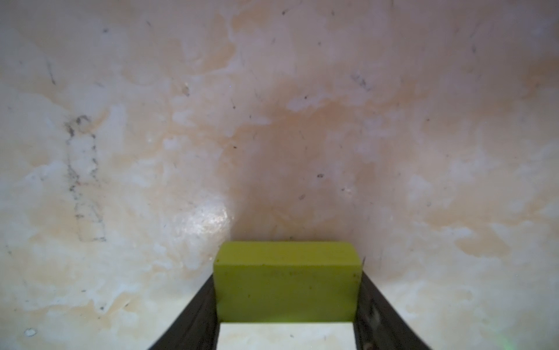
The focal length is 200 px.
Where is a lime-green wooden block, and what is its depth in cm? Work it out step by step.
Pixel: (278, 281)
Endpoints: (214, 281), (360, 281)
Apparent span = 360 - 214 = 146 px
Actual span ≈ 6.0 cm
Depth = focal length * actual span / apparent span = 200 * 6.0 / 146 = 8.2 cm
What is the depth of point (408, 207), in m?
0.092
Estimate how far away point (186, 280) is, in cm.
10.3
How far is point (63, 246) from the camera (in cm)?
9.7
